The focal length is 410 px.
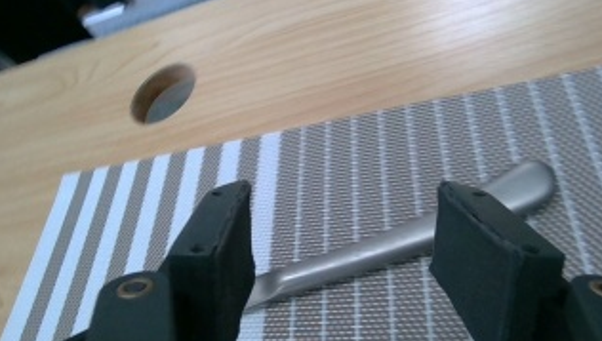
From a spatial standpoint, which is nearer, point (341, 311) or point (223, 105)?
point (341, 311)

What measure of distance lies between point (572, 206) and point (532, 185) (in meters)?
0.014

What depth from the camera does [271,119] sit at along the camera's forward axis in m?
0.219

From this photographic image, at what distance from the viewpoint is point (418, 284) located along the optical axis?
0.146 m

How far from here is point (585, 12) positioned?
181 millimetres

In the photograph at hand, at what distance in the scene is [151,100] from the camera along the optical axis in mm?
292

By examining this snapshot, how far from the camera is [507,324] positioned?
70 mm

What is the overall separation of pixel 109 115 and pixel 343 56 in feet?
0.533

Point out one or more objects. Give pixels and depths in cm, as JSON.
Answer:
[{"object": "striped placemat", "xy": [572, 141], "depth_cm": 15.3}]

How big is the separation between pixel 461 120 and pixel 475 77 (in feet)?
0.080

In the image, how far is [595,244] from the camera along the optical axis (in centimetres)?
13.2

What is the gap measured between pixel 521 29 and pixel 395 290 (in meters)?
0.133

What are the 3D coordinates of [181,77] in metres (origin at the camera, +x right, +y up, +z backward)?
(-0.081, 0.063, -0.285)

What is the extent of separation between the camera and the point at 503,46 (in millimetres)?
187

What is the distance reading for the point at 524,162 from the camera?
0.503 ft

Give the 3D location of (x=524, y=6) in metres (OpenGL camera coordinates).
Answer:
(0.105, 0.077, -0.195)

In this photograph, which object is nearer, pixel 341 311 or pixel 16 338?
pixel 341 311
